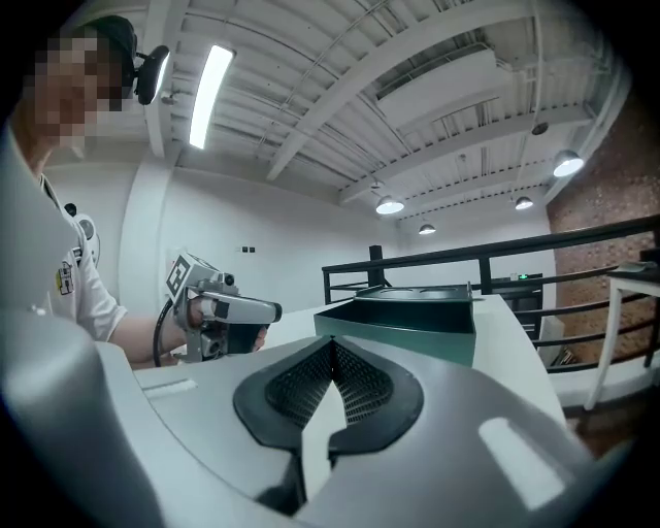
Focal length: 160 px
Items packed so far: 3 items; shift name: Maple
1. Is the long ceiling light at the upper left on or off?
on
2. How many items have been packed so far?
3 items
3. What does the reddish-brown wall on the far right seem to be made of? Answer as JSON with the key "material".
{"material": "brick"}
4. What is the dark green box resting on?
a white table
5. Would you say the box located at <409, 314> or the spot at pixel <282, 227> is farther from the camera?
the spot at pixel <282, 227>
